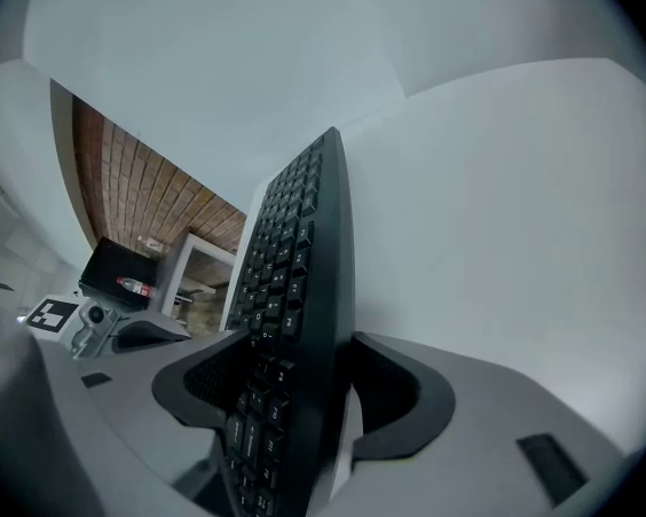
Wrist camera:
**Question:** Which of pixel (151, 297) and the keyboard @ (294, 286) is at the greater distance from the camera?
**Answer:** Pixel (151, 297)

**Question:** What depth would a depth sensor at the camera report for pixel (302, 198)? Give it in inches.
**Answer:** About 5.5in

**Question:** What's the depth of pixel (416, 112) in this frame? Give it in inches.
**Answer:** About 5.9in

